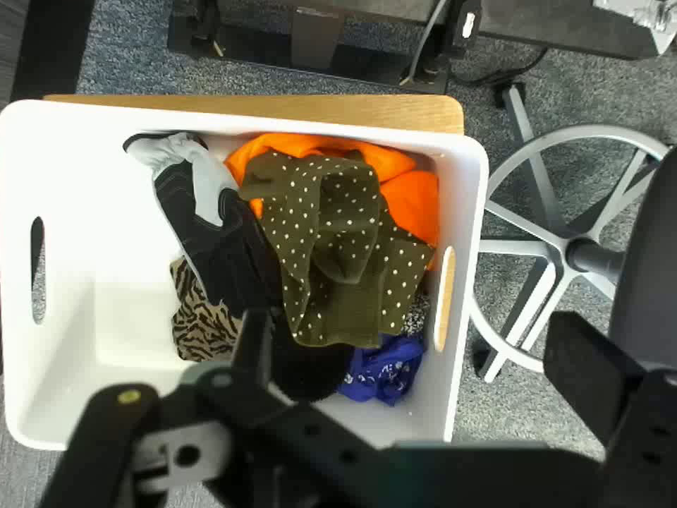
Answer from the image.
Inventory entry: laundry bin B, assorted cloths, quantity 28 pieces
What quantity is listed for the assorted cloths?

28 pieces

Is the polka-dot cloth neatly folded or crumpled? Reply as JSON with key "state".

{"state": "crumpled"}

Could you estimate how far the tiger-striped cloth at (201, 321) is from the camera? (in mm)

The tiger-striped cloth at (201, 321) sits 549 mm from the camera.

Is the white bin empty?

No, there are several fabric items in it.

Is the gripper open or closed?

It looks open

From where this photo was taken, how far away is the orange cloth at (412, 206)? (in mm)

The depth of the orange cloth at (412, 206) is 511 mm.

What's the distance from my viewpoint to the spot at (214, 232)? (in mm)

The range from the camera to the spot at (214, 232) is 521 mm.

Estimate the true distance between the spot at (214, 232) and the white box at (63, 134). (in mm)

The 3D distance between the spot at (214, 232) and the white box at (63, 134) comes to 162 mm.

